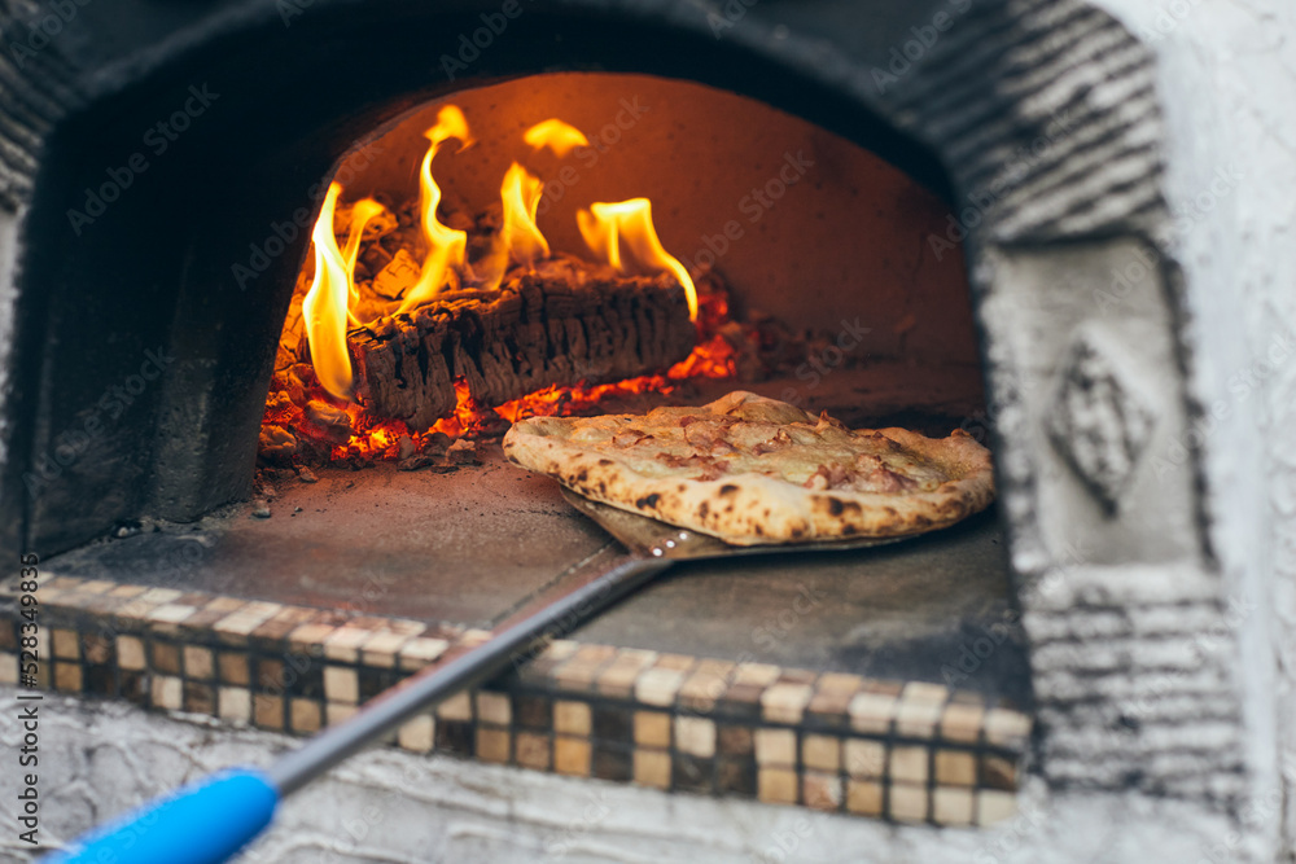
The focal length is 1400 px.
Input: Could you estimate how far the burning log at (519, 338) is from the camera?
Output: 117.6 cm
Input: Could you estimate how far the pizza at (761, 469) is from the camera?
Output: 86.2 cm
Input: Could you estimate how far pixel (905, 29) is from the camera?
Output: 63.9 cm
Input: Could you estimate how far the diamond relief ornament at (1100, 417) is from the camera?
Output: 62.5 cm
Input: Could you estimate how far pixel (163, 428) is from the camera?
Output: 87.7 cm
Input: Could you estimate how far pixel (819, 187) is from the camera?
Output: 139.1 cm
